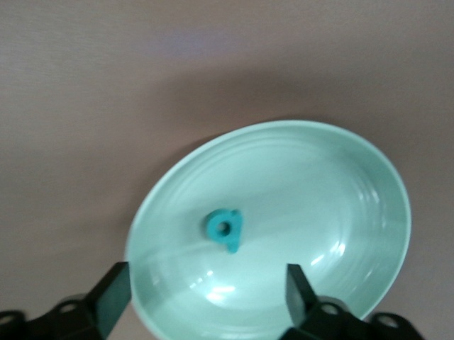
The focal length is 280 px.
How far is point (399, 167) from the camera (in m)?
0.205
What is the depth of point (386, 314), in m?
0.101
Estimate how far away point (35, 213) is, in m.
0.180
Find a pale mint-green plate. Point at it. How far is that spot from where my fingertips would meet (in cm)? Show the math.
Where the fingertips would meet: at (210, 270), depth ≈ 16.4 cm
Pale mint-green plate: at (320, 198), depth ≈ 20.0 cm
Ahead = object depth - fingertip depth = 20.0 - 16.4 = 3.6 cm
Right of the fingertips ≈ 7.8 cm
Down from the fingertips ≈ -4.0 cm
Straight-line distance = √(ahead² + right² + down²) = √(3.6² + 7.8² + (-4.0)²) = 9.5 cm
